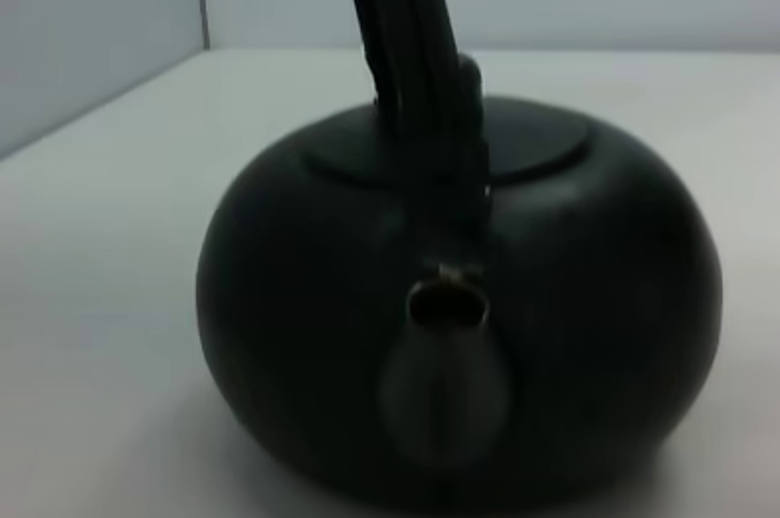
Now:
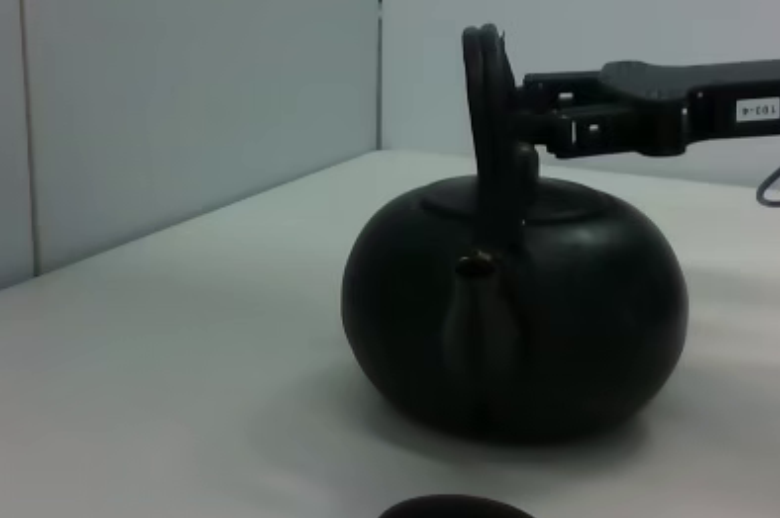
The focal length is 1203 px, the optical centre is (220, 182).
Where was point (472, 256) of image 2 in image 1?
[431, 277]
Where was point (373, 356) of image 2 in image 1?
[257, 406]
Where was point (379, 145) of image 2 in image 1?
[207, 43]
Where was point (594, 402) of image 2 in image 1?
[609, 449]
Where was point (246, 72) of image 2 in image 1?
out of view
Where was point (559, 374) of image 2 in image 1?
[558, 420]
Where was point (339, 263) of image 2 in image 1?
[178, 220]
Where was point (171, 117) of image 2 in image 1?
out of view
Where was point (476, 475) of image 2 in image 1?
out of view
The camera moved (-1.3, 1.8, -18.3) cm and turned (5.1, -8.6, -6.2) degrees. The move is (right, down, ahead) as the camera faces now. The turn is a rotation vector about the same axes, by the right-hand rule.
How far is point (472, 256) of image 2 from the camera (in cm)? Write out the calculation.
In image 1: (431, 277)
Lens distortion: small
Corrected for the turn = (431, 277) rotated by (-5.1, 8.6, 6.2) degrees = (609, 425)
Parallax in y = 425 - 256 = 169 px
Pixels from centre = 425 - 182 = 243 px
Depth = (focal length * move down - pixels from centre * move ahead) / parallax = (1203 * 1.8 - 243 * (-18.3)) / 169 = (2165.4 - (-4446.9)) / 169 = 6612.3 / 169 = 39.1 cm
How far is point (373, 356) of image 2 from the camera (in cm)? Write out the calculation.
In image 1: (257, 406)
Lens distortion: small
Corrected for the turn = (257, 406) rotated by (-5.1, 8.6, 6.2) degrees = (411, 536)
Parallax in y = 536 - 356 = 180 px
Pixels from centre = 536 - 182 = 354 px
Depth = (focal length * move down - pixels from centre * move ahead) / parallax = (1203 * 1.8 - 354 * (-18.3)) / 180 = (2165.4 - (-6478.2)) / 180 = 8643.6 / 180 = 48.0 cm
